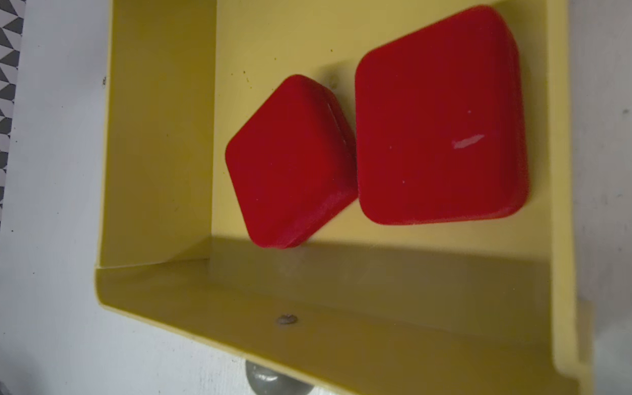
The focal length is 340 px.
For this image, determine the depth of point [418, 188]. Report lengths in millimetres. 98mm
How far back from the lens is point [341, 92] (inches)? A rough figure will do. 6in
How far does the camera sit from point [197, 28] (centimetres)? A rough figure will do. 20cm
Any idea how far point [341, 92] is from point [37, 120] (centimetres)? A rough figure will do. 44cm
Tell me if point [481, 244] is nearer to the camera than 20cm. yes
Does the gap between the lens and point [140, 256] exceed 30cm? no
